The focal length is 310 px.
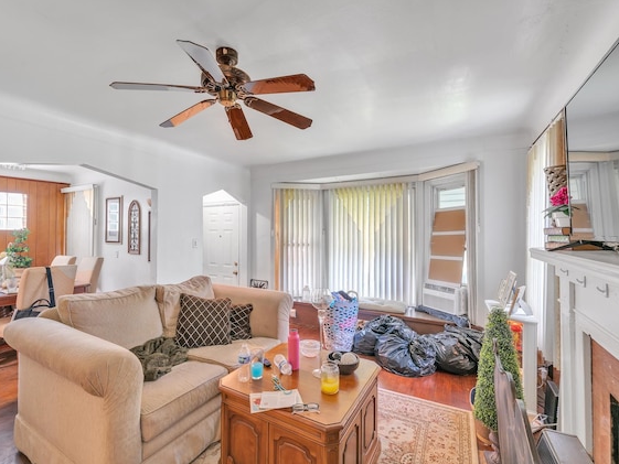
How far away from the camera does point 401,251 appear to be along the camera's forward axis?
175 inches

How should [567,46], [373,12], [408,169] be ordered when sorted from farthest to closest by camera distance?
[408,169]
[567,46]
[373,12]

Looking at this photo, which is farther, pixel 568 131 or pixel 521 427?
pixel 568 131

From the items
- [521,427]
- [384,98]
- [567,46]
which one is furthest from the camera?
[384,98]

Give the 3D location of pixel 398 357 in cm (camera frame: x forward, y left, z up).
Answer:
(317, -90, -129)

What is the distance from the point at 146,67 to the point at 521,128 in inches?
137

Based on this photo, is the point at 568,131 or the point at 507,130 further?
the point at 507,130

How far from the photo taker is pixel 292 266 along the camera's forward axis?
4968 mm

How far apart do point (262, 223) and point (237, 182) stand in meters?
0.76

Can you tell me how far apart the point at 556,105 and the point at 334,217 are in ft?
9.87

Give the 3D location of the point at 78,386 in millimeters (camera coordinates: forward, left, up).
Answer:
(1539, 1213, -810)

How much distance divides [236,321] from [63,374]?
1.35 meters

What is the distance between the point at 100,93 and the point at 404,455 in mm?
3338

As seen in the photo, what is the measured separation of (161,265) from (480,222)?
3.75 metres

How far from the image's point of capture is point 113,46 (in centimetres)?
171

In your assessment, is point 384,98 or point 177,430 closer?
point 177,430

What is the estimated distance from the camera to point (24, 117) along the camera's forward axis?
246 cm

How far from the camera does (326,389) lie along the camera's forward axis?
1.64m

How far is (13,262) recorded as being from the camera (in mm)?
3522

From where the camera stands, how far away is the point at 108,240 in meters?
5.13

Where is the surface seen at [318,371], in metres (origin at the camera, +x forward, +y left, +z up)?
(1.88, -0.05, -0.86)

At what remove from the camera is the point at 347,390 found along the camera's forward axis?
1.70 metres

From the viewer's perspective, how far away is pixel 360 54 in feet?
6.12
